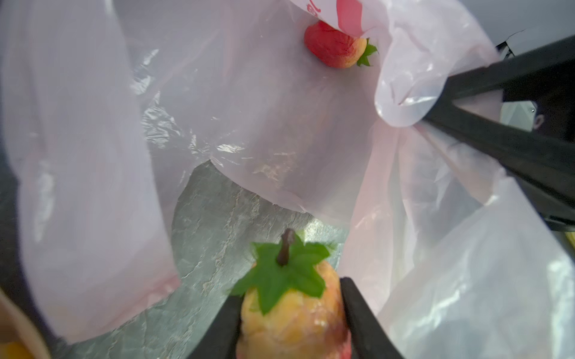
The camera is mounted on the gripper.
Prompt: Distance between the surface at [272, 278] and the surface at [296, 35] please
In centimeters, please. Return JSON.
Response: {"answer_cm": 27.0}

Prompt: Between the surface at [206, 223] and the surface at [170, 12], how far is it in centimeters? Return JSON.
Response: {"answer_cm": 20.6}

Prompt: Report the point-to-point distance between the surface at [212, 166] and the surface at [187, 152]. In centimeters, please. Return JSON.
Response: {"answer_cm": 2.8}

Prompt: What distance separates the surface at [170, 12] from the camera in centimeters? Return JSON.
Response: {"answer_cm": 20.7}

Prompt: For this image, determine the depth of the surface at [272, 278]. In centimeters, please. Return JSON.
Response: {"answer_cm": 7.5}

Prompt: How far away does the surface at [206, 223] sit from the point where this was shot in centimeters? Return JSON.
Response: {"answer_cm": 21.0}

